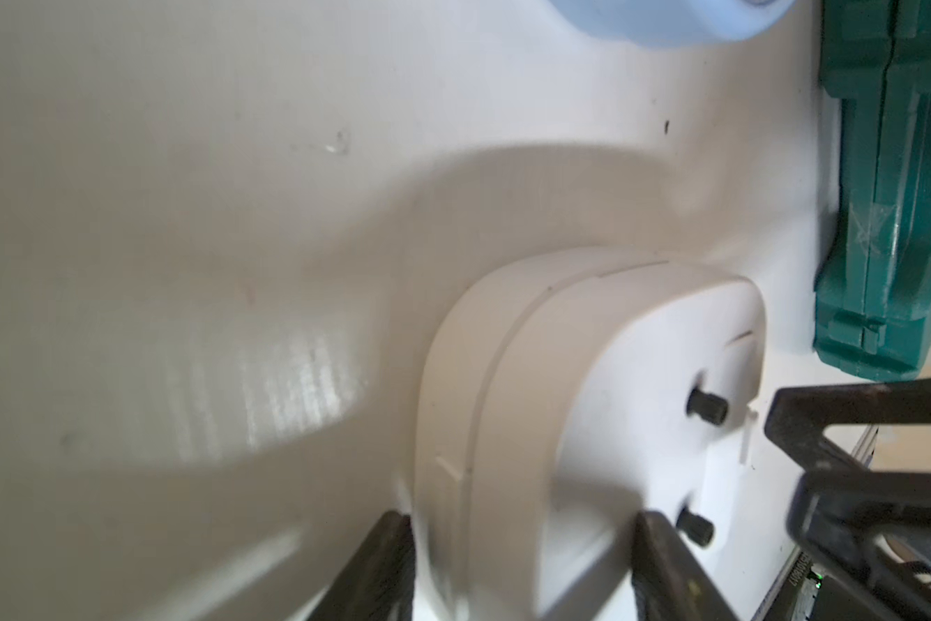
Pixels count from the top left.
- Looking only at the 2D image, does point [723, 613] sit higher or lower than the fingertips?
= lower
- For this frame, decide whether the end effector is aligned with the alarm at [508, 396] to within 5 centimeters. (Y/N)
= Y
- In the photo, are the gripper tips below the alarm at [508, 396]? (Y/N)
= Y
